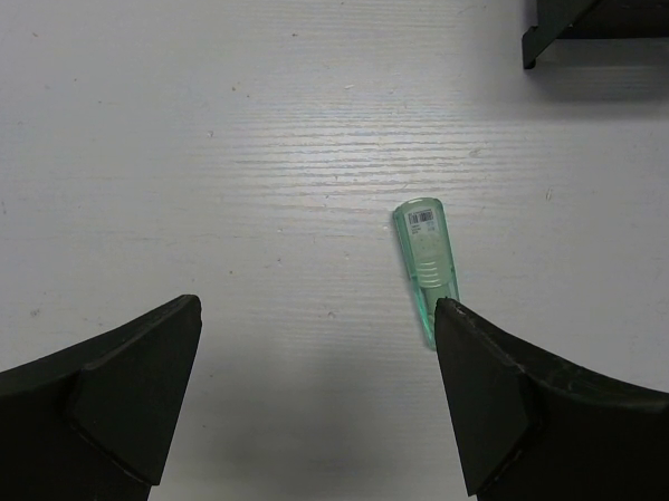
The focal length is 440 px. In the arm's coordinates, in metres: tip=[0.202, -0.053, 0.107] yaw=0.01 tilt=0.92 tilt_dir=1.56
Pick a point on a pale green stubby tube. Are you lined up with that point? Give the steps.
Pale green stubby tube: pixel (420, 220)
Where the gripper would land if it went straight down: (316, 293)
Gap right in the image ≈ 0.056 m
Gap up in the image ≈ 0.040 m
Image right, in the arm's axes = (cos(yaw), sin(yaw)) = (cos(0.01), sin(0.01)) = (1.000, 0.010)
Image up, in the arm's axes = (-sin(yaw), cos(yaw)) = (-0.010, 1.000)
Move = gap right * image right + gap up * image up = 0.056 * (1.000, 0.010) + 0.040 * (-0.010, 1.000) = (0.056, 0.041) m
Goal = tip + move = (0.202, -0.053) + (0.056, 0.041) = (0.258, -0.012) m
Length of the move = sqrt(0.056^2 + 0.041^2) = 0.069 m
Lined up (within 0.02 m)? 0.069 >= 0.02, so no
